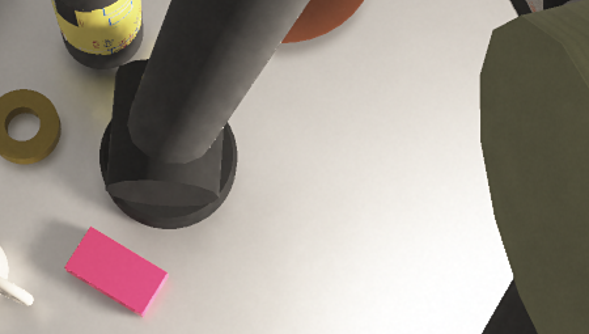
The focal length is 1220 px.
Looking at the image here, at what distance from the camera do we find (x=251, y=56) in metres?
0.71

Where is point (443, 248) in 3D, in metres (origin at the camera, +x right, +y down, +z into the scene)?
(0.134, 0.073, 1.112)

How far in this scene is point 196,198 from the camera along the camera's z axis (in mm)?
1012

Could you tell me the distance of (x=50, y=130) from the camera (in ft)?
3.58

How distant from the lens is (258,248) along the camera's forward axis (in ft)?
3.60

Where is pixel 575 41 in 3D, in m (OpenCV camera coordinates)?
(0.066, -0.030, 0.292)

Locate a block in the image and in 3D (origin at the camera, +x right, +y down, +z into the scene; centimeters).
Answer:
(117, 271), at (-15.5, 9.1, 105.8)

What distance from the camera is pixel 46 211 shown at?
109.1 cm

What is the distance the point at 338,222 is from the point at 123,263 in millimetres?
198

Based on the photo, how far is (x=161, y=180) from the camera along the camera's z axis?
0.96 metres

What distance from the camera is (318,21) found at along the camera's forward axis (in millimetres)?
1141

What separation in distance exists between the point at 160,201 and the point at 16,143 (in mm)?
156

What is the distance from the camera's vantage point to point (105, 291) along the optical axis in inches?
41.47

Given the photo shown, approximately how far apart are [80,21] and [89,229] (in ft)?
0.61

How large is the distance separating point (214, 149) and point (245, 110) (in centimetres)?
14.5
